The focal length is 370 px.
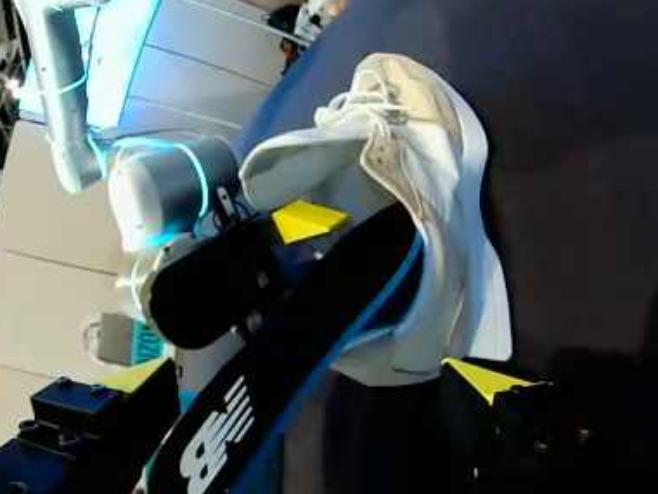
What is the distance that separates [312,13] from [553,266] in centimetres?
256.8

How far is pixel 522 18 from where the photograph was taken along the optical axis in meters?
0.230

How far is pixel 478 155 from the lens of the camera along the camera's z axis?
23.4 centimetres

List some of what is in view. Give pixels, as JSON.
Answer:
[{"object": "insole", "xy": [262, 377]}]

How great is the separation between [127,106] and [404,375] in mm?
2392

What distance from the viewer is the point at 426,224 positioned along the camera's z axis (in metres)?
0.200

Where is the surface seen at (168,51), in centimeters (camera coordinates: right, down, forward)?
(-114.3, -140.3, 218.1)

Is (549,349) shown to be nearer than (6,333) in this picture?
Yes

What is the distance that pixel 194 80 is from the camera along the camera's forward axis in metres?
2.298

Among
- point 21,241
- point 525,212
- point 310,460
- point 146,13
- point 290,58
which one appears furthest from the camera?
point 290,58

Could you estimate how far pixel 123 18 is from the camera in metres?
1.461

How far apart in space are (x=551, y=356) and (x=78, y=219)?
2346 millimetres

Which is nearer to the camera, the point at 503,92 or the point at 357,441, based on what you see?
the point at 503,92

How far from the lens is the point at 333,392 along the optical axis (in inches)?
14.57

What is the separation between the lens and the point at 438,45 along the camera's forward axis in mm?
315

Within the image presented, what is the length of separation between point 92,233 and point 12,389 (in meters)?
1.258

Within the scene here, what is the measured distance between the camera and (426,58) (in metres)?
0.330

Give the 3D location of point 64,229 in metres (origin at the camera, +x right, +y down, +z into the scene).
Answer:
(-1.594, -0.084, 1.800)
